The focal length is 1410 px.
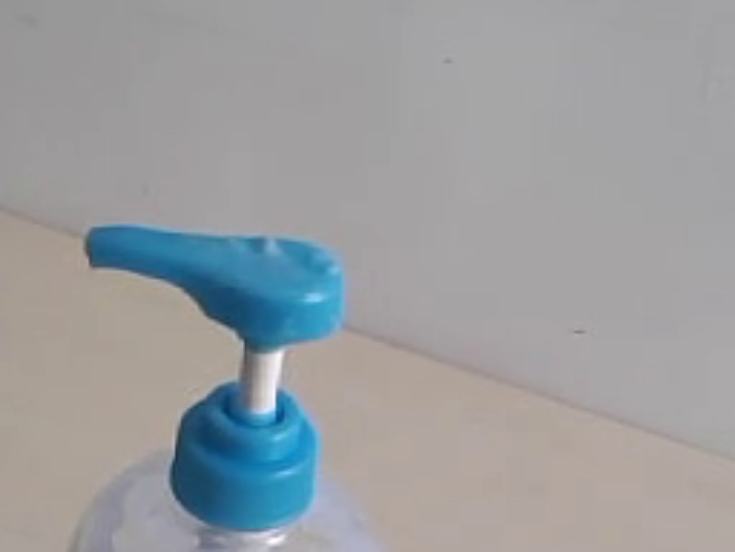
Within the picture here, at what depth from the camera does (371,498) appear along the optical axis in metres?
0.66

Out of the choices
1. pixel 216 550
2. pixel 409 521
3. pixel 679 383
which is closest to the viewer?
pixel 216 550

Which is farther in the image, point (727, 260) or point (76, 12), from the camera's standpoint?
point (76, 12)

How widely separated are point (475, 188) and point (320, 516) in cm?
37.5

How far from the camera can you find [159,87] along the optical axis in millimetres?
750

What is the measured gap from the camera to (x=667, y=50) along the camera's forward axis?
644mm

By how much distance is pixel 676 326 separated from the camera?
71.0 centimetres

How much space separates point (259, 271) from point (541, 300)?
1.413ft

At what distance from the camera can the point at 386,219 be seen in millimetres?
739

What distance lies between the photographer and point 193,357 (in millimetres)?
735

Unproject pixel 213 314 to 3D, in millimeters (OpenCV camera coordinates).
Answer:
(-35, 9, 318)

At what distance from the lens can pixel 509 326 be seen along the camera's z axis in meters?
0.74

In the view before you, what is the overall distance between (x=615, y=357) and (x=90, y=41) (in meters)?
0.32

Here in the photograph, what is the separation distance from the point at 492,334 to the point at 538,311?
30mm

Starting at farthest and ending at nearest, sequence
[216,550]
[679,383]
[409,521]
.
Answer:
[679,383], [409,521], [216,550]

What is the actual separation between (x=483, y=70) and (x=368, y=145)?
0.07 metres

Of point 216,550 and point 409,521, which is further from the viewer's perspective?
point 409,521

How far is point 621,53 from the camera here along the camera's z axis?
0.65 metres

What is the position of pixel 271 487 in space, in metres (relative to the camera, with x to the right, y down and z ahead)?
(-0.023, 0.050, 0.334)

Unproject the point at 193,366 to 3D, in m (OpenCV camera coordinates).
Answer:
(-0.090, 0.047, 0.727)

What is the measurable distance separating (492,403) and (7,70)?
32.5 centimetres

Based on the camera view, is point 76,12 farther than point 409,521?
Yes

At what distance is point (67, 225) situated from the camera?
819mm
